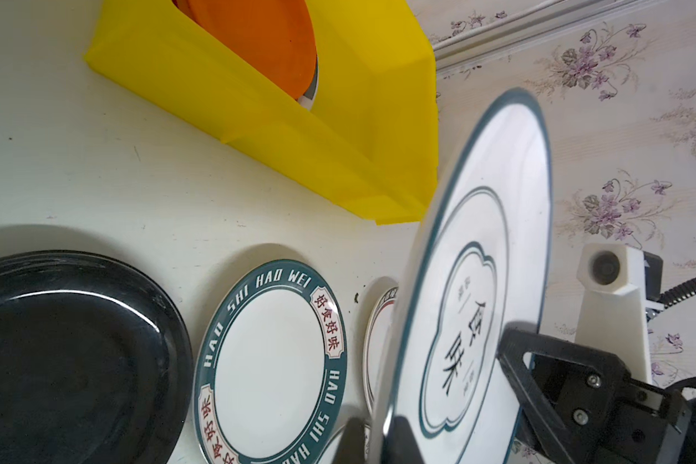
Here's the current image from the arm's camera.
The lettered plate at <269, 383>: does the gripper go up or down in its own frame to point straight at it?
In the tool frame, the vertical direction toward the lettered plate at <269, 383> is down.
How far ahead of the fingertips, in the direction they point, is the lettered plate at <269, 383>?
The forward distance from the fingertips along the approach axis to the lettered plate at <269, 383> is 174 mm.
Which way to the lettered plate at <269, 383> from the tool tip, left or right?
To center on the lettered plate at <269, 383>, the arm must translate left.
